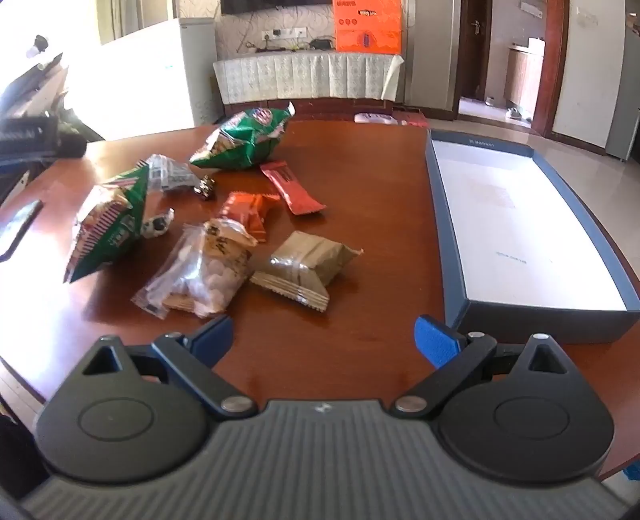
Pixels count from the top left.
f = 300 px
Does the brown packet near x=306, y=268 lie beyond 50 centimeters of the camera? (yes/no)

No

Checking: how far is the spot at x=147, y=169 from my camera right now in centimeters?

28 centimeters

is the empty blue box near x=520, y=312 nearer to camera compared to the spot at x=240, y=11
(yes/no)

Yes

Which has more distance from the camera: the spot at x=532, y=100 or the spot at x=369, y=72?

The spot at x=532, y=100

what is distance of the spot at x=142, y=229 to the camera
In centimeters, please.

27 centimeters

